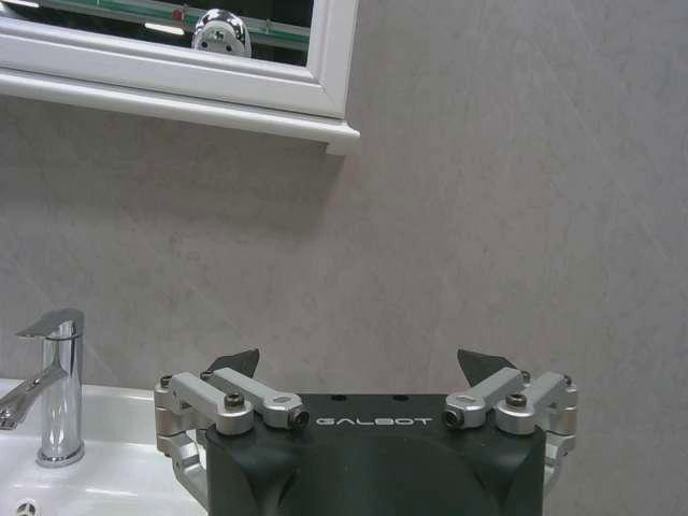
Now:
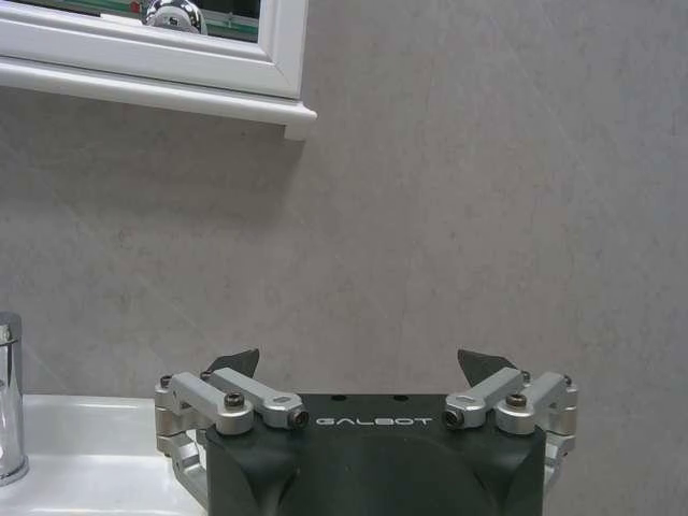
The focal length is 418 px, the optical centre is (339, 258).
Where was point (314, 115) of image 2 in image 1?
[357, 134]
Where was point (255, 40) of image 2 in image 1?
[303, 63]
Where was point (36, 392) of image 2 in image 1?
[92, 383]
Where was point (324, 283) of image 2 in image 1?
[359, 291]
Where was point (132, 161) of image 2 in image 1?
[185, 173]
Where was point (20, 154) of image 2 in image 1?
[86, 164]
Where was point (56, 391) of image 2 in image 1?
[108, 383]
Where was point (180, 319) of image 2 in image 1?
[222, 321]
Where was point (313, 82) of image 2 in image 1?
[356, 100]
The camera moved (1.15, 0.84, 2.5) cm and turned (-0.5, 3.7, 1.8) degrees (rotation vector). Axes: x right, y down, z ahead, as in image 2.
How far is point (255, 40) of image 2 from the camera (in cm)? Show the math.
In image 1: (303, 63)
Lens distortion: small
Without the rotation = (303, 63) rotated by (0.5, -3.7, -1.8) degrees = (269, 59)
Parallax in y = 59 - 40 = 19 px
Pixels from centre = 59 - 258 = -199 px
Depth = (focal length * move down - pixels from centre * move ahead) / parallax = (418 * 0.84 - (-199) * 2.5) / 19 = (351.12 - (-497.5)) / 19 = 848.62 / 19 = 44.7 cm
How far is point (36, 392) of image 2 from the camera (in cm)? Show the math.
In image 1: (92, 383)
Lens distortion: small
Without the rotation = (92, 383) rotated by (0.5, -3.7, -1.8) degrees = (59, 393)
Parallax in x = 59 - 36 = 23 px
Pixels from centre = 59 - 339 = -280 px
Depth = (focal length * move right - pixels from centre * move ahead) / parallax = (418 * 1.15 - (-280) * 2.5) / 23 = (480.7 - (-700)) / 23 = 1180.7 / 23 = 51.3 cm
